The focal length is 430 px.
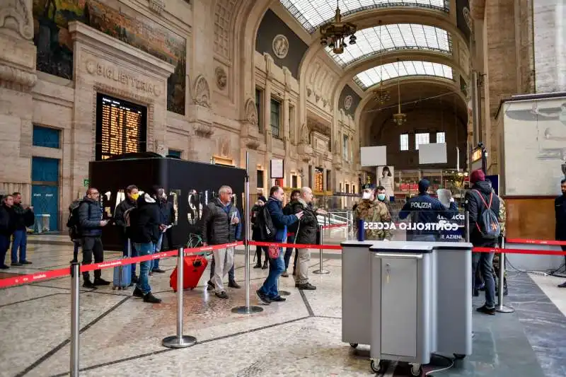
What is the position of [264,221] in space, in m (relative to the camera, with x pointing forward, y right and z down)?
(5.63, -0.25, 0.44)

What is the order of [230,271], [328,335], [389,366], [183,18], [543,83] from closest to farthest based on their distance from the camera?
[389,366] < [328,335] < [230,271] < [543,83] < [183,18]

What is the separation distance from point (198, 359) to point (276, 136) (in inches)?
980

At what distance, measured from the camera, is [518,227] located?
8.17 m

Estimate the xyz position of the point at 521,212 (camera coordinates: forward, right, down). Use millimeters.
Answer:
(8125, 4543, 459)

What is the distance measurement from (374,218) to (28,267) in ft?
22.1

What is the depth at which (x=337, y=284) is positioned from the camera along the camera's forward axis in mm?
6980

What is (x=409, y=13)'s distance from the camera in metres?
29.6

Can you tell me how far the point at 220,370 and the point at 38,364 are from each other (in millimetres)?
1509

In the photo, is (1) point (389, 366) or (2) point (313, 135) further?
(2) point (313, 135)

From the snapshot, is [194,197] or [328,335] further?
[194,197]

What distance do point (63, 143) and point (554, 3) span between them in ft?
44.0

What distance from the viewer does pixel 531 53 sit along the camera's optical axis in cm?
835

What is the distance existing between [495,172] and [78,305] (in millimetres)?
10682

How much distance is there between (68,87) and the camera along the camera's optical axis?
13.4 meters

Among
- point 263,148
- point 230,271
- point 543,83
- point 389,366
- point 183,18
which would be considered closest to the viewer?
point 389,366

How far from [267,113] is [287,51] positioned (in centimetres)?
569

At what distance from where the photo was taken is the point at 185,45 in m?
18.6

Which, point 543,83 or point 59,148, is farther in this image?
point 59,148

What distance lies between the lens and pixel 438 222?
15.9 ft

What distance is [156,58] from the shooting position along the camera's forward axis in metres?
16.4

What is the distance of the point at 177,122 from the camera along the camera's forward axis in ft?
59.1

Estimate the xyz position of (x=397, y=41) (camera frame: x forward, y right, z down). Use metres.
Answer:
(36.66, 9.84, -12.67)
